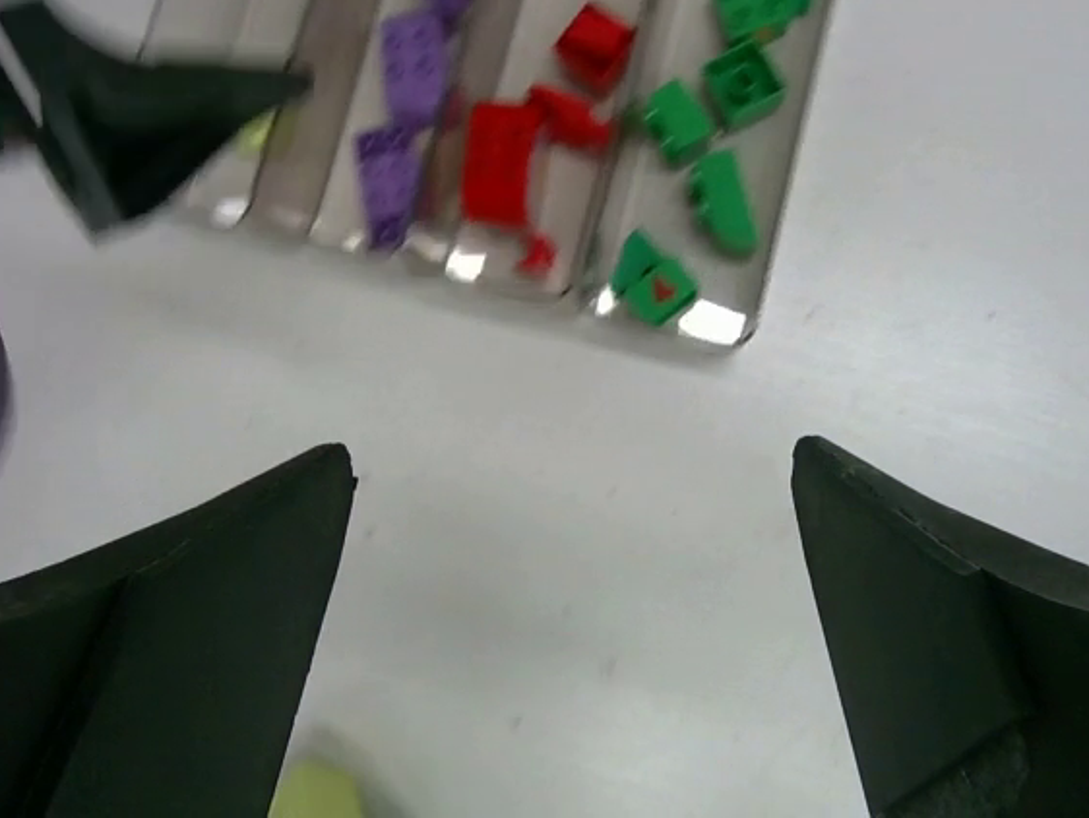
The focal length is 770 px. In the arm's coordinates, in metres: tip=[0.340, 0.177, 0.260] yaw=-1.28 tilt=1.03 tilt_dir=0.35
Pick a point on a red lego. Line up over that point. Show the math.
Red lego: pixel (595, 43)
Spot straight below the gripper: (637, 467)
Gap right in the picture ≈ -0.014 m
Gap up in the picture ≈ 0.202 m
Picture right, in the arm's axes = (cos(yaw), sin(yaw)) = (cos(-1.28), sin(-1.28)) = (0.287, -0.958)
Picture up, in the arm's axes = (-sin(yaw), cos(yaw)) = (0.958, 0.287)
Move = gap right · picture right + gap up · picture up = -0.014 · (0.287, -0.958) + 0.202 · (0.958, 0.287) = (0.189, 0.071) m
New position = tip + move = (0.340, 0.177) + (0.189, 0.071) = (0.529, 0.248) m
Length of the move = √(0.189² + 0.071²) = 0.202 m
Already lined up (within 0.02 m)? 0.202 ≥ 0.02, so no
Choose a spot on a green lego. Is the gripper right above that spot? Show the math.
Green lego: pixel (745, 86)
Spot straight below the gripper: (637, 467)
Gap right in the picture ≈ 0.058 m
Gap up in the picture ≈ 0.185 m
Picture right, in the arm's axes = (cos(yaw), sin(yaw)) = (cos(-1.28), sin(-1.28)) = (0.287, -0.958)
Picture up, in the arm's axes = (-sin(yaw), cos(yaw)) = (0.958, 0.287)
Move = gap right · picture right + gap up · picture up = 0.058 · (0.287, -0.958) + 0.185 · (0.958, 0.287) = (0.194, -0.002) m
New position = tip + move = (0.340, 0.177) + (0.194, -0.002) = (0.534, 0.175) m
Length of the move = √(0.194² + (-0.002)²) = 0.194 m
Lined up (within 0.02 m)? 0.194 ≥ 0.02, so no
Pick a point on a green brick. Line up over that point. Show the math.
Green brick: pixel (754, 8)
Spot straight below the gripper: (637, 467)
Gap right in the picture ≈ 0.063 m
Gap up in the picture ≈ 0.222 m
Picture right, in the arm's axes = (cos(yaw), sin(yaw)) = (cos(-1.28), sin(-1.28)) = (0.287, -0.958)
Picture up, in the arm's axes = (-sin(yaw), cos(yaw)) = (0.958, 0.287)
Move = gap right · picture right + gap up · picture up = 0.063 · (0.287, -0.958) + 0.222 · (0.958, 0.287) = (0.231, 0.003) m
New position = tip + move = (0.340, 0.177) + (0.231, 0.003) = (0.571, 0.180) m
Length of the move = √(0.231² + 0.003²) = 0.231 m
Already lined up (within 0.02 m)? 0.231 ≥ 0.02, so no
